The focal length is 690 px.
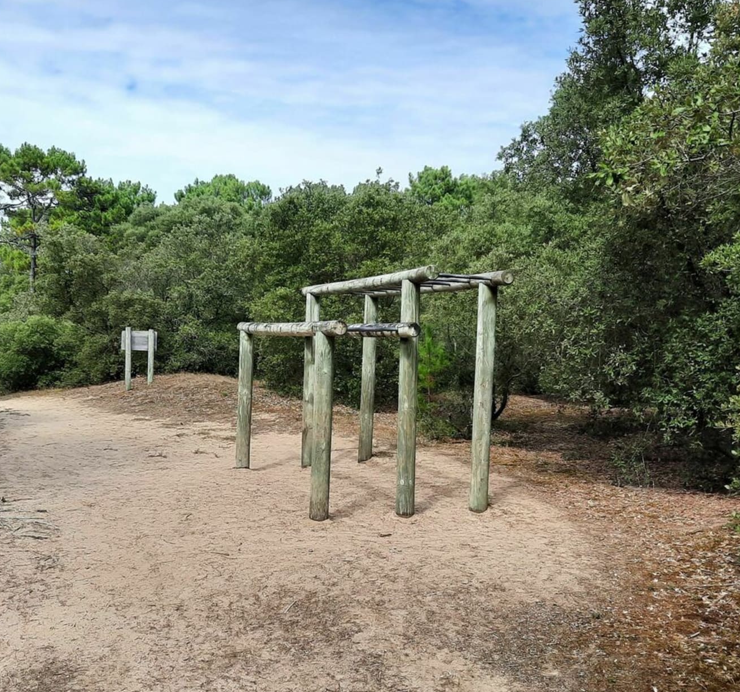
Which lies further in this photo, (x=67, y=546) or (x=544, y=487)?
(x=544, y=487)

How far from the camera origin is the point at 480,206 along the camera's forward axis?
21.4 metres

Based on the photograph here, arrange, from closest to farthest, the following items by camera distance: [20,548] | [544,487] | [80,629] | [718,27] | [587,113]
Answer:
[80,629] → [20,548] → [718,27] → [544,487] → [587,113]

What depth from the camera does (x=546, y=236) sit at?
1761 centimetres

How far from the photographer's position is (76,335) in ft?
64.1

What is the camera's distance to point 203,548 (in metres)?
5.71

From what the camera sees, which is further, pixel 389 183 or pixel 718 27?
pixel 389 183

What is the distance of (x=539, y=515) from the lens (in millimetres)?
7134

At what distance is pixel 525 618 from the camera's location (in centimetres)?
454

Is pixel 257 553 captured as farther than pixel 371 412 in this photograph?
No

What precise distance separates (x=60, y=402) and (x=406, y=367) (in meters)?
12.4

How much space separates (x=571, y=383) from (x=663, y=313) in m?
1.38

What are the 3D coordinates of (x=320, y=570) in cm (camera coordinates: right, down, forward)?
(-39, 177, 528)

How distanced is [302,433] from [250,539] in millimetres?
4056

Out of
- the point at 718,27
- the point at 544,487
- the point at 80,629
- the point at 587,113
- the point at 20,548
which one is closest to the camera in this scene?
the point at 80,629

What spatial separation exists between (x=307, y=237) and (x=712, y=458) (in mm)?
9835

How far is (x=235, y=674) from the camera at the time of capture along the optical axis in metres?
3.67

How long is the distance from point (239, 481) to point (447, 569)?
3.52m

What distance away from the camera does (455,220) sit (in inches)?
902

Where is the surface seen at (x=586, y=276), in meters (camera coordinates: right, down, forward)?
(2.84, -0.90, 9.31)

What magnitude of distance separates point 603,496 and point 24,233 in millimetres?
33618

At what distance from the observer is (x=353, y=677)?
3.70 meters

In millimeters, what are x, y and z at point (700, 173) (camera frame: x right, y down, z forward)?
(3084, -1597, 6782)
